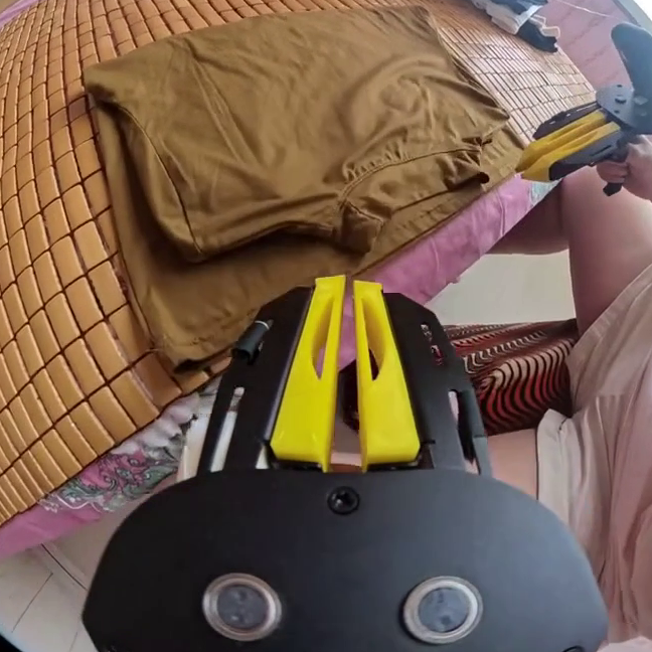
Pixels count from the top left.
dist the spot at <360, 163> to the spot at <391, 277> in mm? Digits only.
126
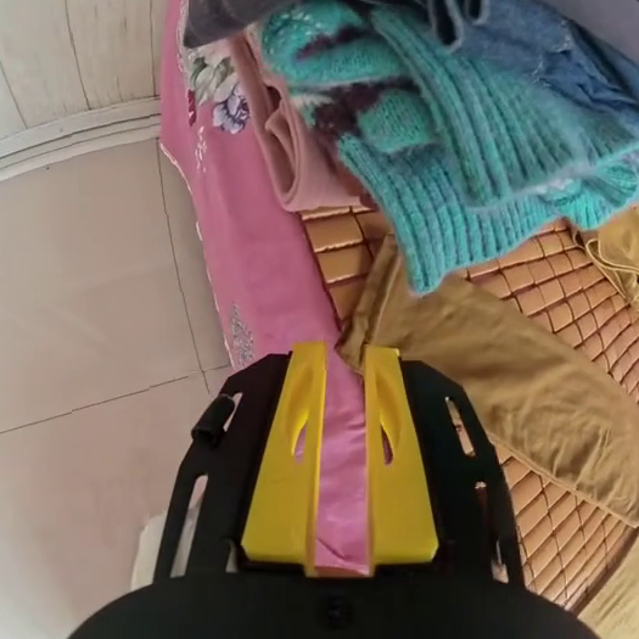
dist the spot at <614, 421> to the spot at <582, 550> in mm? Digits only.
137
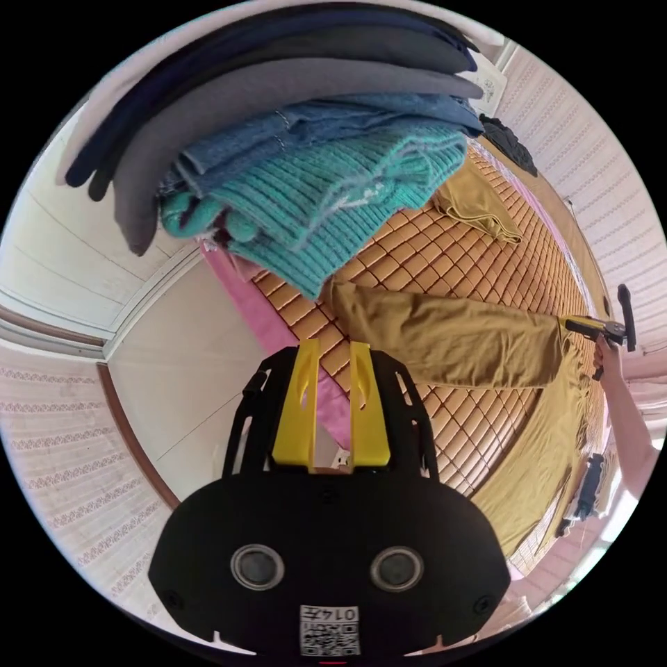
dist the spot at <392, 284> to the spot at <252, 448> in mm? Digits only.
222
